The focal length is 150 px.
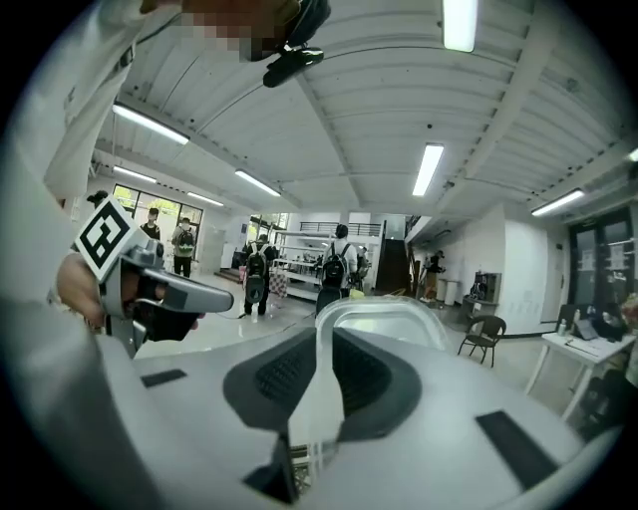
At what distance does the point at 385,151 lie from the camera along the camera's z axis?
193.2 centimetres

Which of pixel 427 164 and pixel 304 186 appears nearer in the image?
pixel 427 164

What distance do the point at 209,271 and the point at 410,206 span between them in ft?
23.367

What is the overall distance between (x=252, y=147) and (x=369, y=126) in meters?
1.897

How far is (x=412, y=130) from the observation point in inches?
55.68

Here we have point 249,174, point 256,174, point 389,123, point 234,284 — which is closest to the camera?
point 389,123

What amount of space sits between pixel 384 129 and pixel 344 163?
84.8 cm

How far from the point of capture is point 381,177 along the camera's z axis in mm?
2642

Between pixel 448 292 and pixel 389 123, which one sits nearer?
pixel 389 123

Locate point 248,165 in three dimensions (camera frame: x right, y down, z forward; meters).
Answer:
(-1.571, -1.814, 2.680)

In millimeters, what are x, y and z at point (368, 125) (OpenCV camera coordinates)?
(549, -1599, 1503)

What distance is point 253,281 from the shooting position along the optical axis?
2.371 meters

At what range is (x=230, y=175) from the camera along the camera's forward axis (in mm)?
3037

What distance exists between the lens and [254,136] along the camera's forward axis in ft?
6.119

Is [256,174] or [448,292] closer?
[256,174]

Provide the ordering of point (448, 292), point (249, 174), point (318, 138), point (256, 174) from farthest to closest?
point (448, 292) > point (256, 174) > point (249, 174) > point (318, 138)

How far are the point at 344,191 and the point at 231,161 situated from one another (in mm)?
2534

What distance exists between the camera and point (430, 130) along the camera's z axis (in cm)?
131.6

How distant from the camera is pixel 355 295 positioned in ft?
7.354

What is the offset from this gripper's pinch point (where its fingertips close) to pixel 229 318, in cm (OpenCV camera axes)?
(-155.3, 102.8, 202.4)

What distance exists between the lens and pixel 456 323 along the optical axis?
2.705 meters

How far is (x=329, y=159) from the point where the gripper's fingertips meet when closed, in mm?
2806

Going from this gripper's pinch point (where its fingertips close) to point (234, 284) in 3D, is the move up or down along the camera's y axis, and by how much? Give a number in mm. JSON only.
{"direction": "down", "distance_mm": 947}

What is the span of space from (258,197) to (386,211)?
3.818 metres

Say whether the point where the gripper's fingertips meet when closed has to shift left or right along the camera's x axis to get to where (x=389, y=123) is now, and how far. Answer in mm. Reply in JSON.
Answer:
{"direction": "right", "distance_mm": 794}

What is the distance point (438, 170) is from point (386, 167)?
0.905 meters

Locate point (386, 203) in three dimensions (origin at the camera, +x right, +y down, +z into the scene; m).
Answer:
(1.631, -1.299, 3.695)
